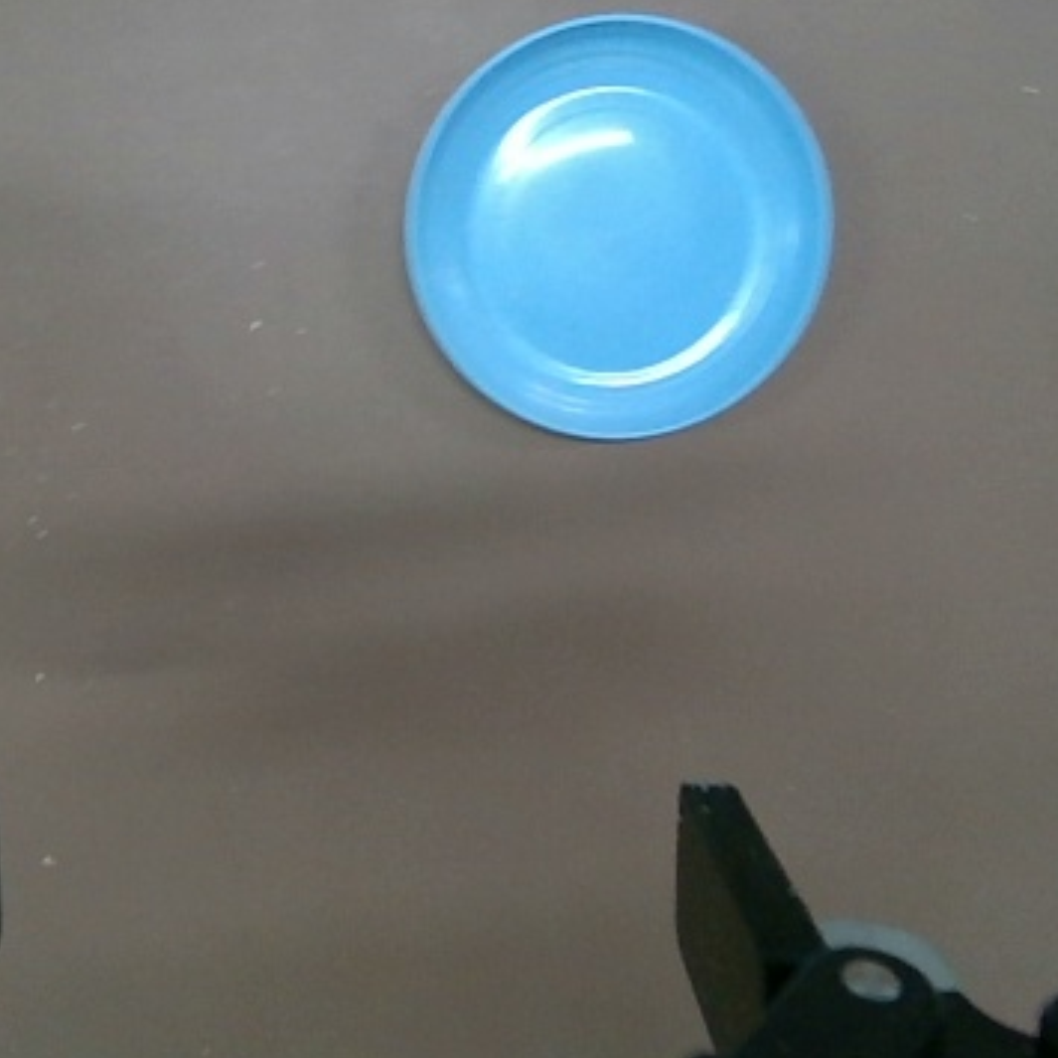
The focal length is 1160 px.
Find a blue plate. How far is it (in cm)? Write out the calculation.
Pixel: (621, 225)
Edges: (406, 226), (830, 226)
Size in the image = 830 - 406 = 424 px
Physical size: about 19.9 cm
Distance = focal length * physical size / size in the image = 1160 * 19.9 / 424 = 54.4 cm
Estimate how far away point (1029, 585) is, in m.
0.586
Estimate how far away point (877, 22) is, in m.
0.555
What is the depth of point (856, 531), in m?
0.584
